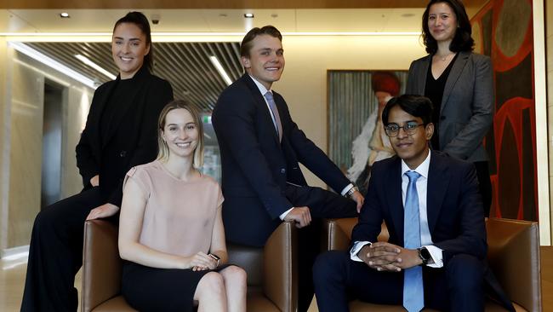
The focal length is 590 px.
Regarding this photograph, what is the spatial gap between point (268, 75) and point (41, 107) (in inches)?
318

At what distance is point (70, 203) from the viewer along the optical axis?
2988 millimetres

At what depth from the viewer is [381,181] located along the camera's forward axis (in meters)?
2.75

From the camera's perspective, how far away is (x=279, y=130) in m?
3.20

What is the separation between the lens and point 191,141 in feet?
8.82

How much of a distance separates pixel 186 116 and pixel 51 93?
956cm

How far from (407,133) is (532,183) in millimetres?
3284

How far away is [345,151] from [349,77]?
1025 mm

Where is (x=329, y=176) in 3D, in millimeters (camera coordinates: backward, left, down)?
(-3373, -303, 114)

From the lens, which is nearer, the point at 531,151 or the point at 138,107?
the point at 138,107

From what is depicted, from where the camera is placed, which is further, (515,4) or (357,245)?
(515,4)

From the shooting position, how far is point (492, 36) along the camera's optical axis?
250 inches

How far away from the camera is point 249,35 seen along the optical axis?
322 cm

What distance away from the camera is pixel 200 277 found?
7.75 ft

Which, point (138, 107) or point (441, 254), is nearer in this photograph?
point (441, 254)

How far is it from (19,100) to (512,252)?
28.0ft

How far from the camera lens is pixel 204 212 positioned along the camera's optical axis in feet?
8.75

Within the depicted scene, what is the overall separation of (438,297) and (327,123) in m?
5.65

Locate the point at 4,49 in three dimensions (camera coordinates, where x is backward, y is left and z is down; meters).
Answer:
(-8.83, 4.06, -1.58)

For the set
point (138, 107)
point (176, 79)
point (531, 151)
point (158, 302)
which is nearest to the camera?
point (158, 302)

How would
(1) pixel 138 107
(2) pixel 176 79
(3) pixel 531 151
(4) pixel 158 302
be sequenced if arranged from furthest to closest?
1. (2) pixel 176 79
2. (3) pixel 531 151
3. (1) pixel 138 107
4. (4) pixel 158 302

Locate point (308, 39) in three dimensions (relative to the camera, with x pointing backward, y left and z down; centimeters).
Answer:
(-821, -44, -161)

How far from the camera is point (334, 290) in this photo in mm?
2480
